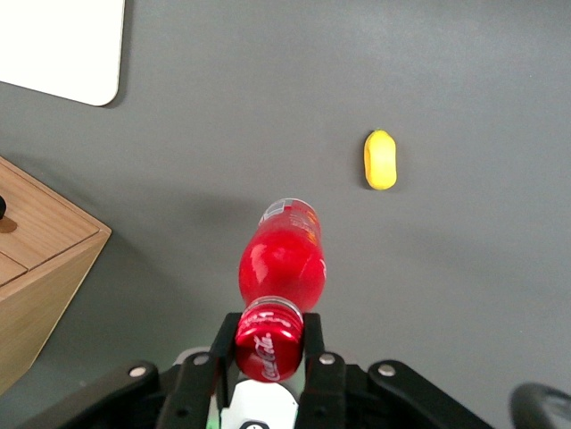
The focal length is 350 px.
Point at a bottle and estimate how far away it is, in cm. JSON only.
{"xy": [282, 272], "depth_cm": 16.5}
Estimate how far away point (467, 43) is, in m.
0.468
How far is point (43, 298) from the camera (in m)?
0.482
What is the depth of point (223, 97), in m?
0.504
